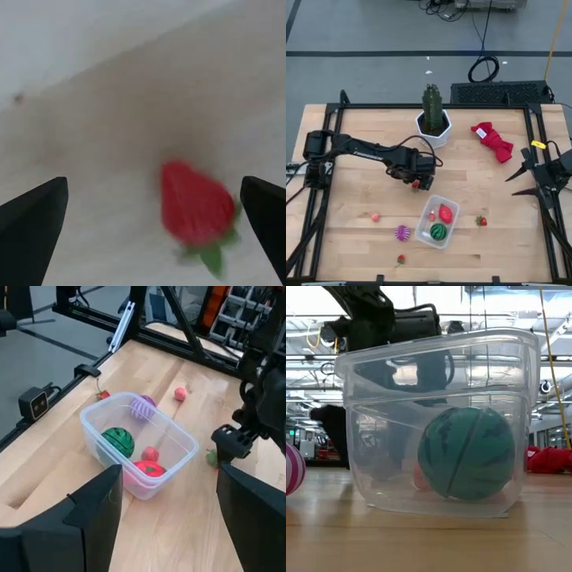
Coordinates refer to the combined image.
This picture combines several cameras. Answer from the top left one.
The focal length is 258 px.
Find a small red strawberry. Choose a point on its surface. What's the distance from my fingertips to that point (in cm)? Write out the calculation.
Where the fingertips would meet: pixel (157, 190), depth ~ 11.0 cm
Small red strawberry: pixel (196, 210), depth ~ 10.4 cm
Ahead = object depth - fingertip depth = 10.4 - 11.0 = -0.6 cm
Right of the fingertips ~ 1.5 cm
Down from the fingertips ~ 0.7 cm
Distance = sqrt(ahead**2 + right**2 + down**2) = sqrt((-0.6)**2 + 1.5**2 + 0.7**2) = 1.8 cm
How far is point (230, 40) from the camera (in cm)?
10.8
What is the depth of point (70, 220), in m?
0.13
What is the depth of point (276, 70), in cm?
11.4
